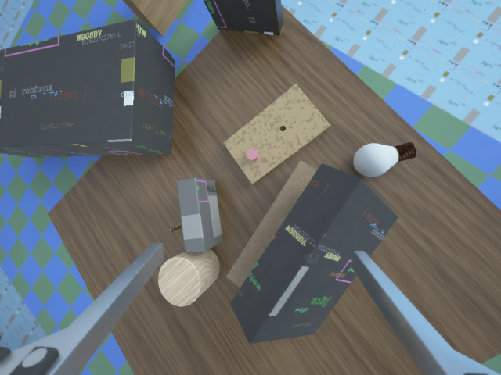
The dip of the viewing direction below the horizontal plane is 75°.
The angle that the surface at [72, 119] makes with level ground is 0°.
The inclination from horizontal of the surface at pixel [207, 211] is 90°.
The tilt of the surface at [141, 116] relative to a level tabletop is 90°.
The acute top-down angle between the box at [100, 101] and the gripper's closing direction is 0°.
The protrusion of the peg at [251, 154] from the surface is 0.7 centimetres.
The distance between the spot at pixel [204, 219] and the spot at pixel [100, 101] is 15.1 centimetres.
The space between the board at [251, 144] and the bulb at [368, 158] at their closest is 3.3 centimetres.
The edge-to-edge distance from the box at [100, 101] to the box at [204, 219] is 5.0 centimetres.
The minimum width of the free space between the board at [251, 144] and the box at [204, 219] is 3.3 centimetres.
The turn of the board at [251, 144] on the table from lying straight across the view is 35°.
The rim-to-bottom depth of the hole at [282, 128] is 0.8 centimetres.
